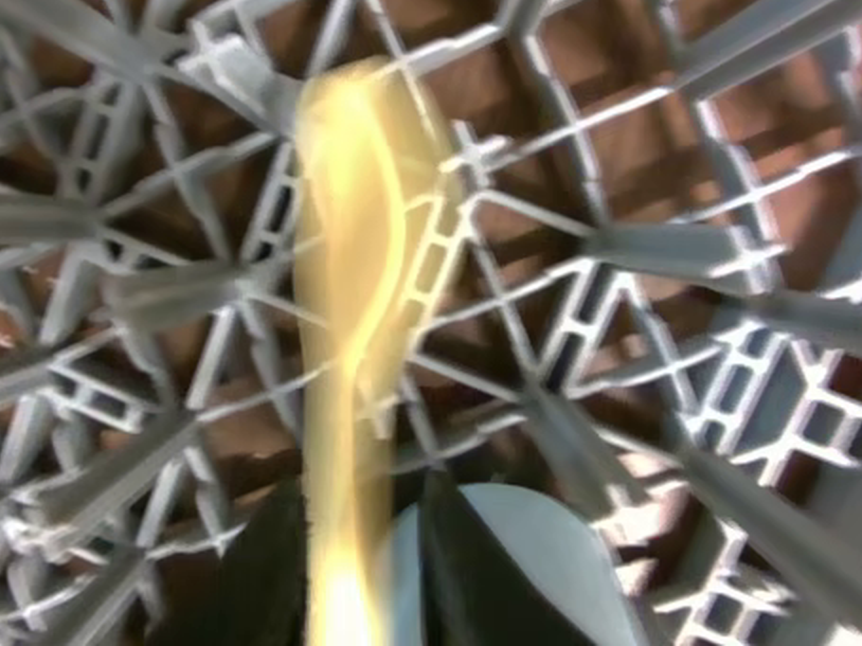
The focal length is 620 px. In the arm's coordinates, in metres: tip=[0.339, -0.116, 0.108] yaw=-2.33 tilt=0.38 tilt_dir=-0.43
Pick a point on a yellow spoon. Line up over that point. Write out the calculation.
Yellow spoon: at (387, 222)
Where the gripper would land: (391, 393)
Gap right in the image ≈ -0.001 m
Gap up in the image ≈ 0.052 m
Image right, in the arm's axes = (cos(yaw), sin(yaw)) = (cos(-2.33), sin(-2.33)) = (-0.688, -0.725)
Image up, in the arm's axes = (-sin(yaw), cos(yaw)) = (0.725, -0.688)
Move = gap right * image right + gap up * image up = -0.001 * (-0.688, -0.725) + 0.052 * (0.725, -0.688) = (0.038, -0.035) m
New position = tip + move = (0.339, -0.116) + (0.038, -0.035) = (0.377, -0.151) m
Distance to move = sqrt(0.038^2 + (-0.035)^2) = 0.052 m
Already lined up (within 0.02 m)? 0.052 >= 0.02, so no
